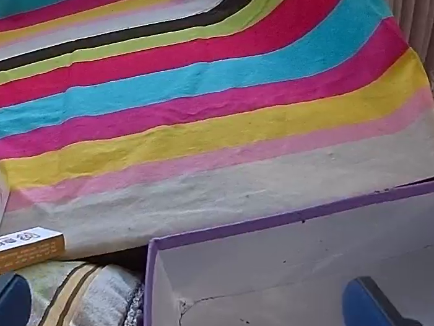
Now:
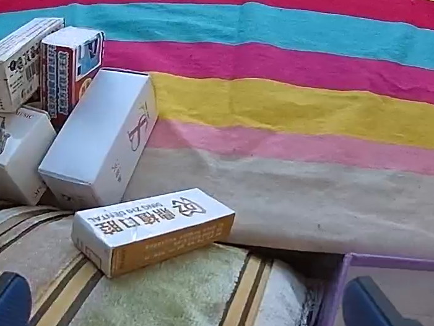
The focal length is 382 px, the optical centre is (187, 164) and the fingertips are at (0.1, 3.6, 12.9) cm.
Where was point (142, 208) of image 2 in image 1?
out of view
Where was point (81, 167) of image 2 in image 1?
out of view
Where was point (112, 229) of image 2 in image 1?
out of view
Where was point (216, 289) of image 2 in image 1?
[51, 279]
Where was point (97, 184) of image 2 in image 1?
out of view
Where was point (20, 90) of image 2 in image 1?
out of view
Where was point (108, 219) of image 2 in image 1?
out of view
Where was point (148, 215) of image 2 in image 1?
out of view
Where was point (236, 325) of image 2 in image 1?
[67, 298]
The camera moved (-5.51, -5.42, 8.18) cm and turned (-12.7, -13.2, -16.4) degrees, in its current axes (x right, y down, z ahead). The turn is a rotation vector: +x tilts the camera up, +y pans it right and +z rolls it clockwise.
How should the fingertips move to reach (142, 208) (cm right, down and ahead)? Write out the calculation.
Match in image 1: out of view, so can't triangulate
Depth ≈ 17.7 cm
Right of the camera = (x - centre x) × depth / focal length = (142 - 187) × 17.7 / 382 = -2.1 cm
Down from the camera = (y - centre y) × depth / focal length = (208 - 164) × 17.7 / 382 = 2.0 cm
From the fingertips = (right, down, depth) - fingertips = (-2.1, 2.0, 17.7) - (0.1, 3.6, 12.9) = (-2.2, -1.6, 4.8) cm
Would closing now pinch that exact spot? no
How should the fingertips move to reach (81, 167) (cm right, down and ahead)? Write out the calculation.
Match in image 1: out of view, so can't triangulate
Depth ≈ 19.4 cm
Right of the camera ≈ -5.6 cm
Down from the camera ≈ 0.1 cm
From the fingertips = (right, down, depth) - fingertips = (-5.6, 0.1, 19.4) - (0.1, 3.6, 12.9) = (-5.7, -3.5, 6.5) cm
Would closing now pinch that exact spot? no
